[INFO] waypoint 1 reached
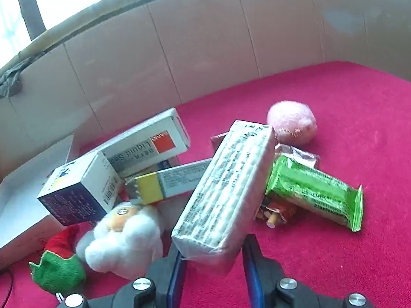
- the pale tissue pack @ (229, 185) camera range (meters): 0.10
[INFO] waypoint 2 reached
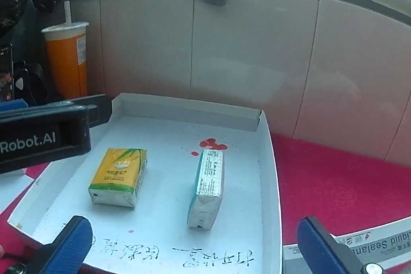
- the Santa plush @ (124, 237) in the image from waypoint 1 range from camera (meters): 0.16
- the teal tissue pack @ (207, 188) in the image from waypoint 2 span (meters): 0.08
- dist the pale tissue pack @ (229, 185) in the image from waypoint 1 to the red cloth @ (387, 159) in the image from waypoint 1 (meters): 0.22
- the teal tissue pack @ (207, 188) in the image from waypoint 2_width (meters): 0.03
